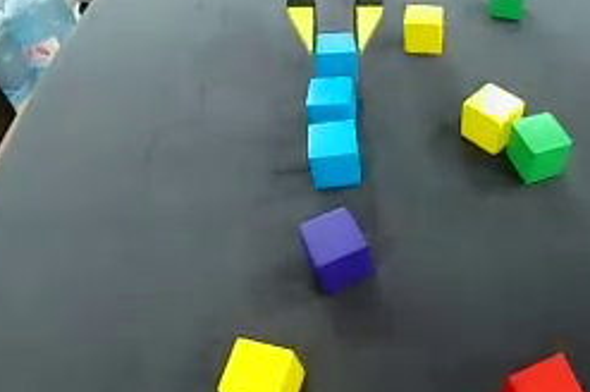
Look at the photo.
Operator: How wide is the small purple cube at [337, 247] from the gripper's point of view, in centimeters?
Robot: Approximately 3.0 centimeters
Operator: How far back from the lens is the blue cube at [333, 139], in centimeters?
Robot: Approximately 30.9 centimeters
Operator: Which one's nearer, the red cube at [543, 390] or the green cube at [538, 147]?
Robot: The red cube
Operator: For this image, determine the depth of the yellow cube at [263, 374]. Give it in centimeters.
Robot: Approximately 23.1 centimeters
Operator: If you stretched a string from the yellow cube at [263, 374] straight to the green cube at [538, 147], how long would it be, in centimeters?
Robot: Approximately 20.6 centimeters
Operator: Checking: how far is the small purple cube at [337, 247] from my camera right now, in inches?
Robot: Approximately 10.4 inches
